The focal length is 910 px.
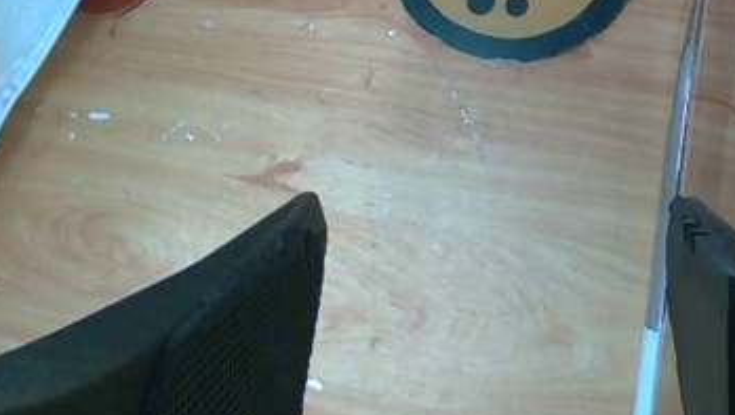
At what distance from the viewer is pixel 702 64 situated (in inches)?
10.40

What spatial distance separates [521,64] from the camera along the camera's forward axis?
287mm

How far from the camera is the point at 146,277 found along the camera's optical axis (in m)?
0.34

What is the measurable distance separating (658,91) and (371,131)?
9.6cm

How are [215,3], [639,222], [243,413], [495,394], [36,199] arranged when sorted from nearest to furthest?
[243,413] → [639,222] → [495,394] → [215,3] → [36,199]

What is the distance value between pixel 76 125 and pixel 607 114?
0.20m

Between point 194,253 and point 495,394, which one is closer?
point 495,394

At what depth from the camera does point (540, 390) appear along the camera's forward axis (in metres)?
0.29

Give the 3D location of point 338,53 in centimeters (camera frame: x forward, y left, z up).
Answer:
(31.2, 0.9, 5.3)

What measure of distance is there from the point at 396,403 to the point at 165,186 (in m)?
0.11

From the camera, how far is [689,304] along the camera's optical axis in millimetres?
119

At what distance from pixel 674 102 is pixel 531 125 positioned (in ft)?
0.15

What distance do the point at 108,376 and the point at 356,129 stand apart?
0.760ft

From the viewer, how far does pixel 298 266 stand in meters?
0.13

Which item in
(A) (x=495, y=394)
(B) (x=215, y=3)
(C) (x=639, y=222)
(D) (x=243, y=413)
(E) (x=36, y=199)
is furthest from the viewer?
(E) (x=36, y=199)

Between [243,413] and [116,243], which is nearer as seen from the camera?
[243,413]

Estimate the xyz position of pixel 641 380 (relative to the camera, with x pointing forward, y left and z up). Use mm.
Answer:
(274, -84, -53)

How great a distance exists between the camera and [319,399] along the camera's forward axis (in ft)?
1.04

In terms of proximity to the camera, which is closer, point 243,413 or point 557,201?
point 243,413

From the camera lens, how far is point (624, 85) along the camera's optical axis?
0.27 m

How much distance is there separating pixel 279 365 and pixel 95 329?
0.101 feet

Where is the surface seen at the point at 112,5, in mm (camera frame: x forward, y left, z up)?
(346, 91, 75)

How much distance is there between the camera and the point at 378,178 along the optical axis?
0.31 meters
